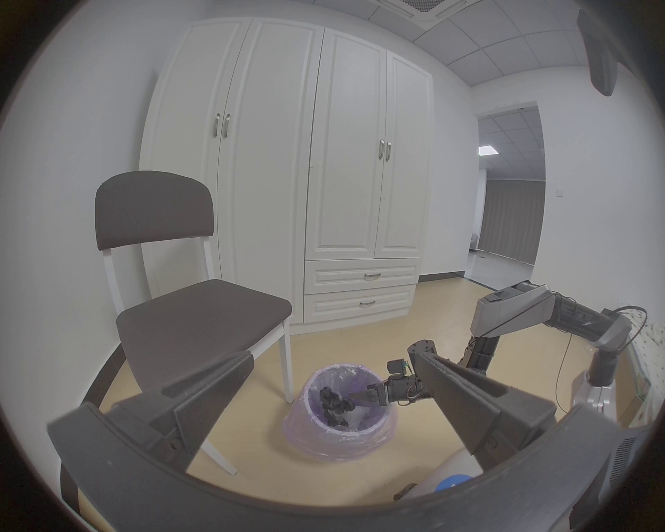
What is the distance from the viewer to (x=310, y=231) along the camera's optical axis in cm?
84.4

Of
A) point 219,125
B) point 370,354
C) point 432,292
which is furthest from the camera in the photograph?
point 432,292

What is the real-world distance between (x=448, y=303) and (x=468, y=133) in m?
2.23

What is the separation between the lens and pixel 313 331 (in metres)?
1.03

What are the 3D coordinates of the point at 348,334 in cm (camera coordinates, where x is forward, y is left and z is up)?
(102.9, -9.8, -40.3)

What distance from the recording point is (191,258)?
0.68m

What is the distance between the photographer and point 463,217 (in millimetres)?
1987

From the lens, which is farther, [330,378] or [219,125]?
[219,125]

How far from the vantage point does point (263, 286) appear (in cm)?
84.3

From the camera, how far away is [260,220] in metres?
0.75

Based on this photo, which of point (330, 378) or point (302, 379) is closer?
point (330, 378)

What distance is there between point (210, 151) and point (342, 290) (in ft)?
3.09

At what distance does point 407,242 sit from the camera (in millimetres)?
1066

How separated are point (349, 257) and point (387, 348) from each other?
0.55m

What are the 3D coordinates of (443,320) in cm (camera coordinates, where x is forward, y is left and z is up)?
(120.2, -84.8, -40.7)

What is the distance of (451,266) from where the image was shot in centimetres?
215.1

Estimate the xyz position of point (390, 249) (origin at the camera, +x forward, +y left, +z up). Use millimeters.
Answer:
(1033, -346, 104)

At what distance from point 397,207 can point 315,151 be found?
1.793 feet

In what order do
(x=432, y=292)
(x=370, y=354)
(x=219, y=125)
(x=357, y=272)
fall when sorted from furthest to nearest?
(x=432, y=292) → (x=357, y=272) → (x=370, y=354) → (x=219, y=125)

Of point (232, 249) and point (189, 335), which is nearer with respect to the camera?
point (189, 335)

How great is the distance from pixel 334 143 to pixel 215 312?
84.4cm

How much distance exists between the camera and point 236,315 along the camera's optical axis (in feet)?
1.26

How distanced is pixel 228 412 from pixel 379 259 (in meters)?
1.02
